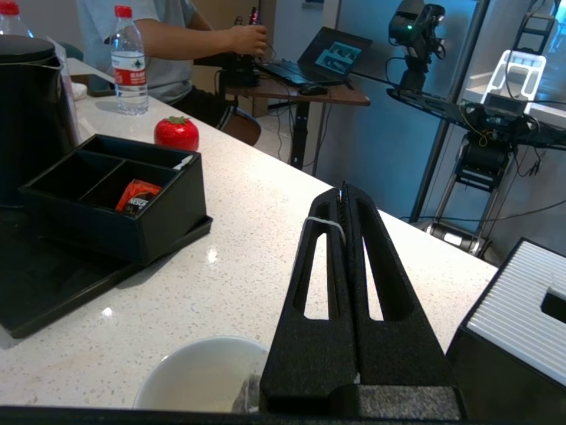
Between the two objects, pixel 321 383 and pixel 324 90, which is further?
pixel 324 90

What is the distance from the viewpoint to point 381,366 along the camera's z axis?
69 mm

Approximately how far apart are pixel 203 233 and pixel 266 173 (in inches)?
8.09

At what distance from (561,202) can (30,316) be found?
152.5 centimetres

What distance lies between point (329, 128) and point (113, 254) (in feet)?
5.043

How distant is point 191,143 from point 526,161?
1.155 meters

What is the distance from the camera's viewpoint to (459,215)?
1317mm

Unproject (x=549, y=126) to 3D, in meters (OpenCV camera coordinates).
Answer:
(0.783, -0.255, 1.050)

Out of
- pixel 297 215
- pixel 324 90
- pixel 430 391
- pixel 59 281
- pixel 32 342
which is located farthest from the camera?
pixel 324 90

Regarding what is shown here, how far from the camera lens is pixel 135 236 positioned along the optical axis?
1.296ft

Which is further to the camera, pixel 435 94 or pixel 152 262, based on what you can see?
pixel 435 94

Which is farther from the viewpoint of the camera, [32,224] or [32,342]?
[32,224]

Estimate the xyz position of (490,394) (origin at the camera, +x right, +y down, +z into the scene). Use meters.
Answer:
(0.111, 0.097, 0.193)

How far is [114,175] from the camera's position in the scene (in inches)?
17.74

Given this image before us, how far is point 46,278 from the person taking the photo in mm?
409

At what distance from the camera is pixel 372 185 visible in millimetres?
1766

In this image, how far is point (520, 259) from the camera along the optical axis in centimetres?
25.6

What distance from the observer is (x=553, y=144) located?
105.8cm

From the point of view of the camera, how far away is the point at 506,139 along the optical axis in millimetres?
1090

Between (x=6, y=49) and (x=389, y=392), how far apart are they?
0.550m

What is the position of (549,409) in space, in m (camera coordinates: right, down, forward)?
(0.127, 0.094, 0.171)

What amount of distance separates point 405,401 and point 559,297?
22.3cm

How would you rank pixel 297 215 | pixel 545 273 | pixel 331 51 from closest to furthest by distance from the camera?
pixel 545 273
pixel 297 215
pixel 331 51
